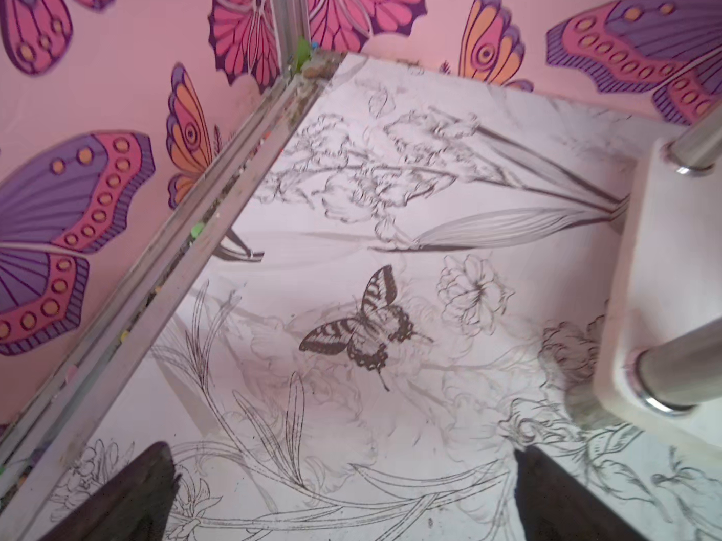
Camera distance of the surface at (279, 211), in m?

roughly 0.295 meters

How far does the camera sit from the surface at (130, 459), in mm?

roughly 200 millimeters

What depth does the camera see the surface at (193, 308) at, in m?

roughly 0.249 meters

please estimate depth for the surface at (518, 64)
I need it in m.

roughly 0.398 meters

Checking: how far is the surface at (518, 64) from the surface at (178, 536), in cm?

roughly 49.8 centimeters

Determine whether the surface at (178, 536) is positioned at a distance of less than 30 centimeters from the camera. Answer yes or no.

yes

